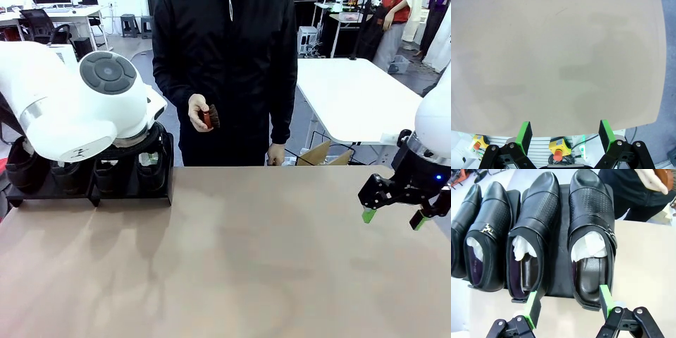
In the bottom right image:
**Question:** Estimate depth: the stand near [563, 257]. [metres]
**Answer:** 0.284

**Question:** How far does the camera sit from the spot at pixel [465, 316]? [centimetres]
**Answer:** 134.7

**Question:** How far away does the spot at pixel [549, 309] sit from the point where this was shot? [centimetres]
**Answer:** 33.6

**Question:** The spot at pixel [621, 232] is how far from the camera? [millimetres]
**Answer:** 353

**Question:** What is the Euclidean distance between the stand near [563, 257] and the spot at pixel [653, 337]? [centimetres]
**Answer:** 23.5

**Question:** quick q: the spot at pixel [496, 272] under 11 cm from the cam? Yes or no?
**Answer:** No.

